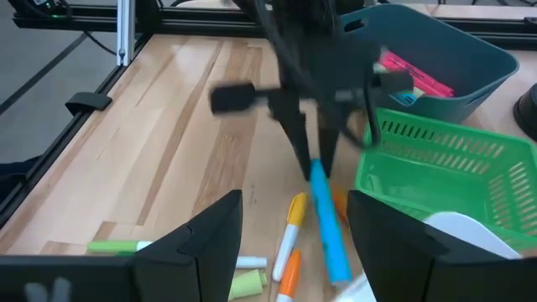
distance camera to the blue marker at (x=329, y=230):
8.7 inches
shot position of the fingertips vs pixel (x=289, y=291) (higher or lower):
Higher
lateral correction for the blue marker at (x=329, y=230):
Right
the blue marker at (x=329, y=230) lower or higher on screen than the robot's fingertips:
Lower
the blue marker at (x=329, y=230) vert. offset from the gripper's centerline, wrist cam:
3.2 inches down
